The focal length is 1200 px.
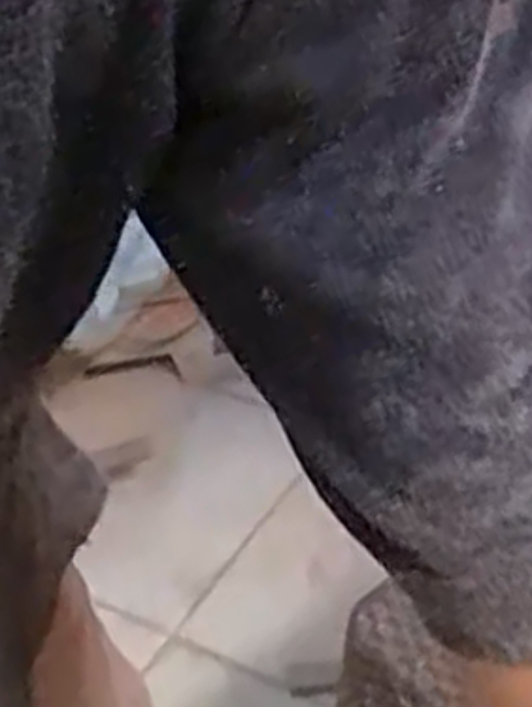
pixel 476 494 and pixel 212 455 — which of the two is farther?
pixel 212 455

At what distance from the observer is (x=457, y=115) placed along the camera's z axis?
213 mm

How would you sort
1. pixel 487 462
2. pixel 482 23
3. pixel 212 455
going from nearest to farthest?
pixel 482 23 < pixel 487 462 < pixel 212 455

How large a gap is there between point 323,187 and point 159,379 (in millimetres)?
1495

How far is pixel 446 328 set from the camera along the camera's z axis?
8.90 inches

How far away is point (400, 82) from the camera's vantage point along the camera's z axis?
21.0cm

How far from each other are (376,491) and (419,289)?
0.144 ft

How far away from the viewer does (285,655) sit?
1.447 metres

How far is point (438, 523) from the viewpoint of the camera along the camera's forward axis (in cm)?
24.0

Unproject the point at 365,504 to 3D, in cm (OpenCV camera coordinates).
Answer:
(2.0, 3.0, 24.7)

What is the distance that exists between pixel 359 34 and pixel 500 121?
1.26 inches

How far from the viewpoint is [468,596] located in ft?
0.797

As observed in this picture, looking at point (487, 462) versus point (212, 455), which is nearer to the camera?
point (487, 462)

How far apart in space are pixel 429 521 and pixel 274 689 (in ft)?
4.059

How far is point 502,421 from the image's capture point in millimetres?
230

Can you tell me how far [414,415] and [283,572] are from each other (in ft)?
4.258

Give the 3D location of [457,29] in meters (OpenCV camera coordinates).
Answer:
(0.034, -0.057, 0.205)

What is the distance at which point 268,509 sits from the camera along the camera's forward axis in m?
1.548

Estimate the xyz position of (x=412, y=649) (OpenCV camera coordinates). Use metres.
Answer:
(0.106, 0.209, 0.885)

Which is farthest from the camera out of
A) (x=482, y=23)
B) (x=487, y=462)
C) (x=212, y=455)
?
(x=212, y=455)

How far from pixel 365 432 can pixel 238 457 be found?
1363mm

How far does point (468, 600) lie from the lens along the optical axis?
243mm
